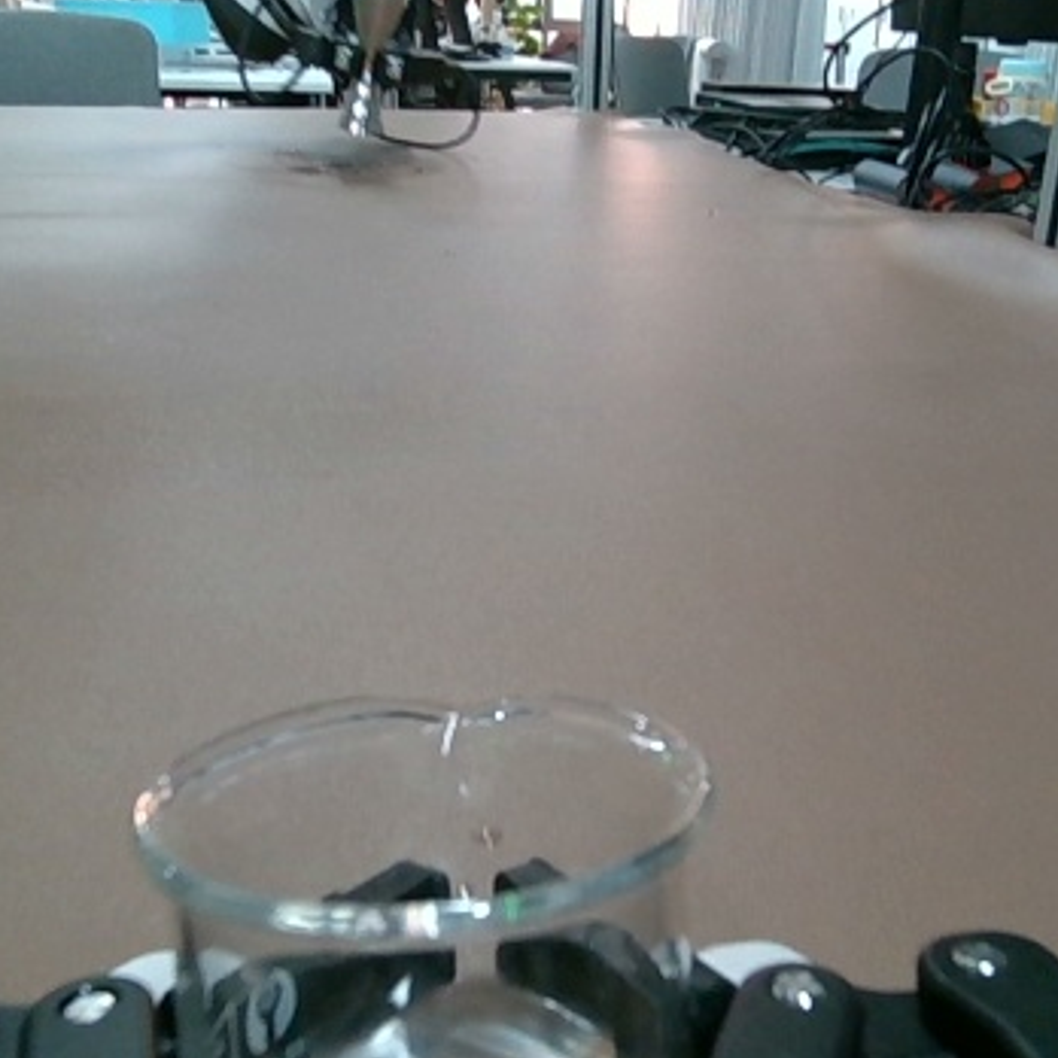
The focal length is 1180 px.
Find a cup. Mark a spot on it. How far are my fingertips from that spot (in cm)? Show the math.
Where the fingertips would meet: at (482, 877), depth ~ 16.4 cm
Cup: at (436, 959), depth ~ 10.4 cm
Ahead = object depth - fingertip depth = 10.4 - 16.4 = -6.0 cm
Right of the fingertips ~ 0.0 cm
Down from the fingertips ~ -1.4 cm
Straight-line distance = sqrt(ahead**2 + right**2 + down**2) = sqrt((-6.0)**2 + 0.0**2 + (-1.4)**2) = 6.2 cm
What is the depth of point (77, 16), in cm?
242.7
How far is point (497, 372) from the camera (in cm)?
46.2
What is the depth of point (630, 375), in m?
0.464
